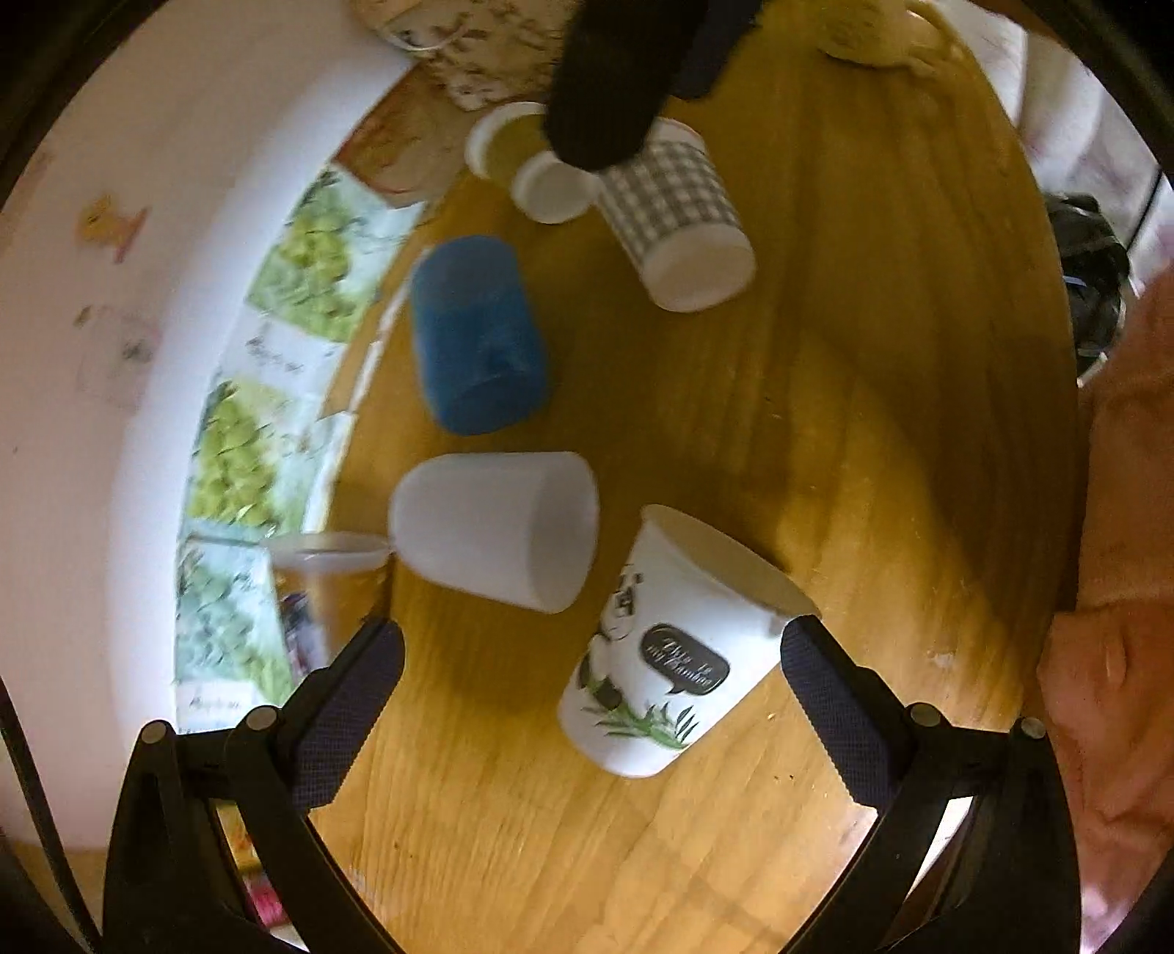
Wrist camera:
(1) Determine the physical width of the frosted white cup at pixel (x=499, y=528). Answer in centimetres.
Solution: Close to 6.3 cm.
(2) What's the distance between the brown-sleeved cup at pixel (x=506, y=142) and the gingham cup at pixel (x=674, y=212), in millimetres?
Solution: Estimated: 148 mm.
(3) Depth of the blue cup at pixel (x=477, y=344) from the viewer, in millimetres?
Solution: Around 199 mm.
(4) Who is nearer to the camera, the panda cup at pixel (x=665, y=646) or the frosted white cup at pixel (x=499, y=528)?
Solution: The panda cup.
